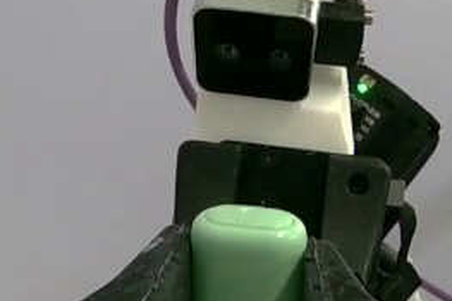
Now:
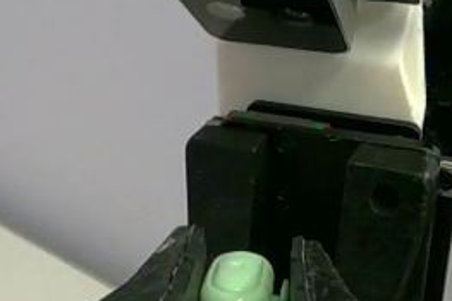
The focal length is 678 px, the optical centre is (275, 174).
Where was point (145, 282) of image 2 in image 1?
on the gripper
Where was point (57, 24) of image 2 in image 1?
out of view
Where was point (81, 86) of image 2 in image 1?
out of view
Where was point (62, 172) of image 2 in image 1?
out of view
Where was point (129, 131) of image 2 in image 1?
out of view
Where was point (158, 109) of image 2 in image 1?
out of view
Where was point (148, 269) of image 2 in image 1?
on the gripper
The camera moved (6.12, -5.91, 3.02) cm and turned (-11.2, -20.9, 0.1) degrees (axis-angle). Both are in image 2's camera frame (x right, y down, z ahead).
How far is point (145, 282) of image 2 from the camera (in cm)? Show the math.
Same point in image 1: it moves with the camera, so can't triangulate
Depth by eye ≈ 11.1 cm
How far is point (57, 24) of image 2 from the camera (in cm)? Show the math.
Same point in image 1: out of view, so can't triangulate
Depth by eye ≈ 78.5 cm
